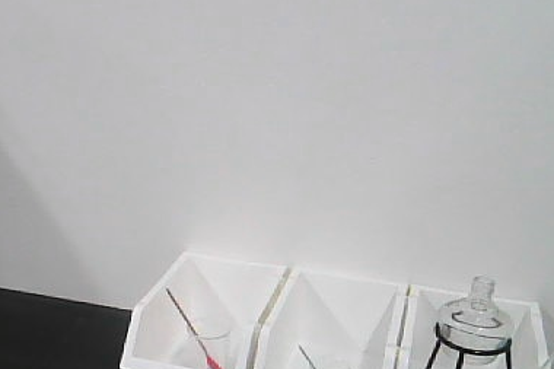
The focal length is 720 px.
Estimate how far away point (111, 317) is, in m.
1.101
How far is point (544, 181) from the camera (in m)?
0.853
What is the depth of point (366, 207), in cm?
93.2
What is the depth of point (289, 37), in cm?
88.1
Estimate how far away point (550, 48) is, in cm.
79.7
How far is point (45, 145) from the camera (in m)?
1.053
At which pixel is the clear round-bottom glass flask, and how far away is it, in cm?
(476, 318), 81.9 cm
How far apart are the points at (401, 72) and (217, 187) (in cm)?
28.1
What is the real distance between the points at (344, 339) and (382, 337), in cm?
5.3
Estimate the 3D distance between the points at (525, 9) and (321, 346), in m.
0.484
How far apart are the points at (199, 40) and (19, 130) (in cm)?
31.1
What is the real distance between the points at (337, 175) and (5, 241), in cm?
53.9
